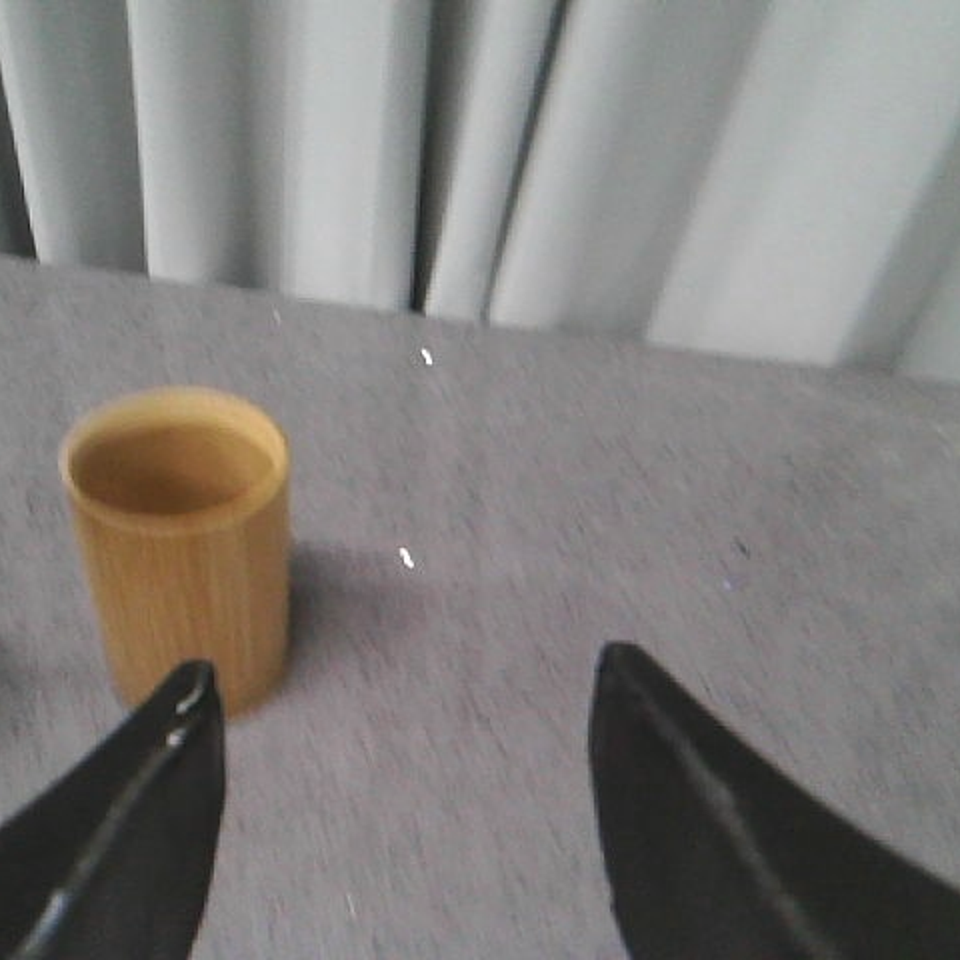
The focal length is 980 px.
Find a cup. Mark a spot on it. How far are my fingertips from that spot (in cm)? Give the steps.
Where the fingertips would meet: pixel (428, 727), depth ≈ 11.7 cm
Cup: pixel (177, 471), depth ≈ 40.4 cm
Forward = object depth - fingertip depth = 40.4 - 11.7 = 28.7 cm
Right of the fingertips ≈ -9.6 cm
Down from the fingertips ≈ -2.6 cm
Distance = √(forward² + right² + down²) = √(28.7² + (-9.6)² + (-2.6)²) = 30.4 cm
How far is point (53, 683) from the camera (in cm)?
43.8
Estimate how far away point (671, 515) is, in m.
0.549
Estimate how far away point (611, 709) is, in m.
0.105
